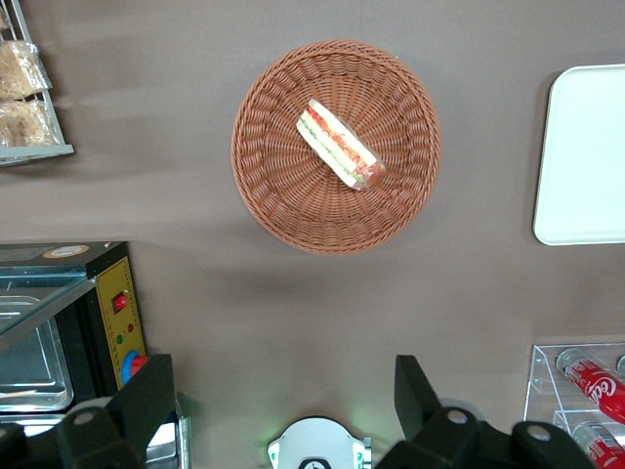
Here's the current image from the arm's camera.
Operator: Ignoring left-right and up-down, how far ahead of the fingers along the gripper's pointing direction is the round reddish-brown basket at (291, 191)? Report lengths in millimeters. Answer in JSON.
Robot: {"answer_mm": 443}
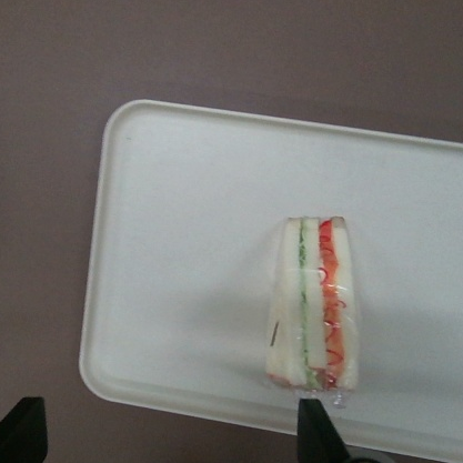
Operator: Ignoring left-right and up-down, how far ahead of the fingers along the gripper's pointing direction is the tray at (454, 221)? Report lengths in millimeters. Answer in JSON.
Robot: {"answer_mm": 194}
